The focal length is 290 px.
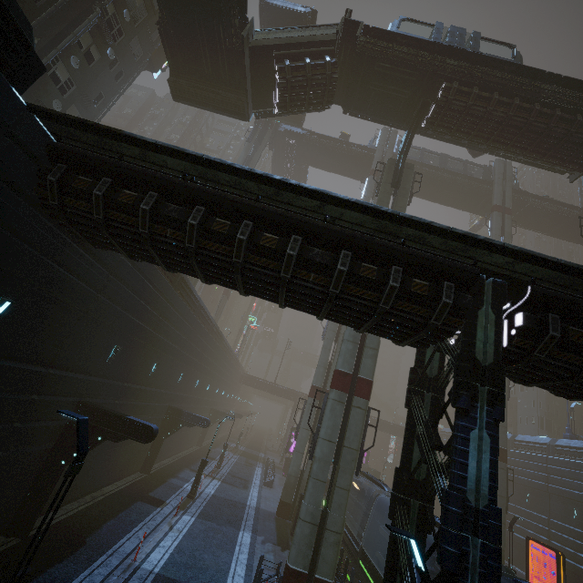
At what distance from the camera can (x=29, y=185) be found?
7.92 m

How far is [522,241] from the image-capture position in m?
70.4

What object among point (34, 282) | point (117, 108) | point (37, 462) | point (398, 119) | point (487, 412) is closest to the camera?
point (487, 412)

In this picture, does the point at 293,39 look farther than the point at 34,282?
Yes

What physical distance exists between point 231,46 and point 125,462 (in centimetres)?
2791

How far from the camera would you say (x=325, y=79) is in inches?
760

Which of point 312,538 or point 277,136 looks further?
point 277,136

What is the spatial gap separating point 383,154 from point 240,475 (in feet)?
136

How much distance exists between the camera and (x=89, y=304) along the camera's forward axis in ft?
37.8

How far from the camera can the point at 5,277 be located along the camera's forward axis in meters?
8.27

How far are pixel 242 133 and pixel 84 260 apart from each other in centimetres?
6083

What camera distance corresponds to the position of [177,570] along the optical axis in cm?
1222

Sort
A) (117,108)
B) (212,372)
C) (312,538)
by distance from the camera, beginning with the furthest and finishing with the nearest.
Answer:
(117,108) → (212,372) → (312,538)

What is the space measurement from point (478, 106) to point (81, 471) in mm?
31337

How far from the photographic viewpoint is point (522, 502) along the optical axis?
34219 millimetres

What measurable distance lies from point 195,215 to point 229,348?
3717 centimetres

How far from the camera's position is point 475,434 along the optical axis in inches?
254

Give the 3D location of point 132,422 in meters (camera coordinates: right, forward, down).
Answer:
(-6.80, 12.48, 5.59)

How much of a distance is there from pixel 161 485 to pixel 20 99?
2328 cm

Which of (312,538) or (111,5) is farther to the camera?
(111,5)

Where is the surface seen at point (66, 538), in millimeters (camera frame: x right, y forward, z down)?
(-9154, 11836, 10042)

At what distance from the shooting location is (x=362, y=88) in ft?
68.5

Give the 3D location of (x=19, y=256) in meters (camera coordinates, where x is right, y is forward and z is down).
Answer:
(-7.69, 8.24, -0.99)
